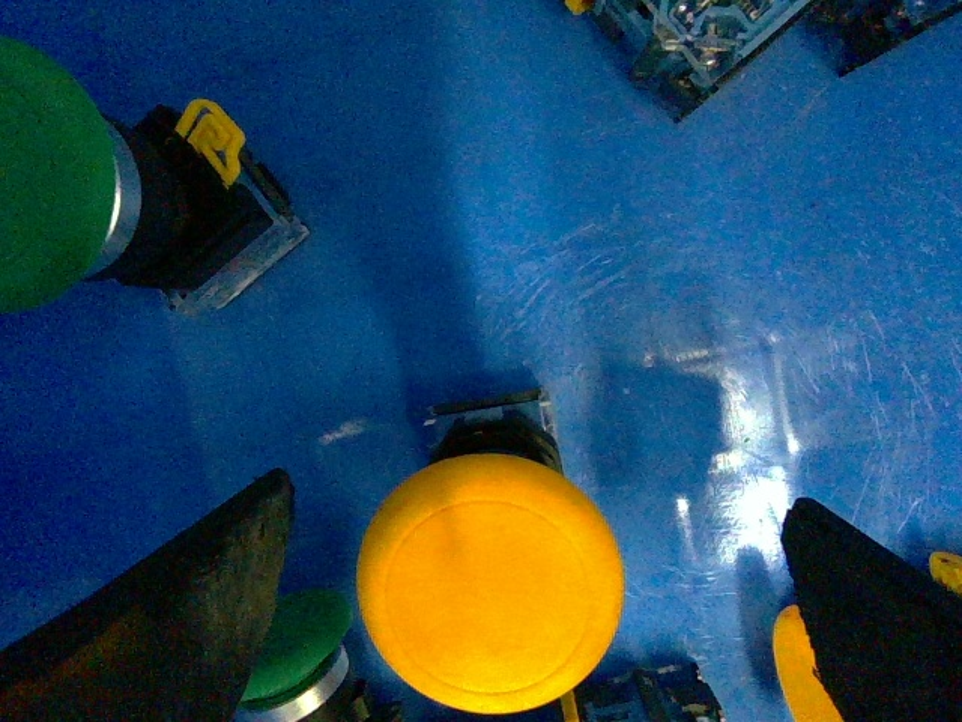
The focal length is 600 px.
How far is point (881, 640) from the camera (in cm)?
7.9
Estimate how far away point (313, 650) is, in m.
0.137
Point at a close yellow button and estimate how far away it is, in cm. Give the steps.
Location: (492, 575)
Edge pixels: (358, 583), (623, 583)
Size in pixels = 623 - 358 = 265 px
True size ≈ 3.6 cm
Depth = focal length * true size / size in pixels = 600 * 3.6 / 265 = 8.2 cm
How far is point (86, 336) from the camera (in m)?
0.157
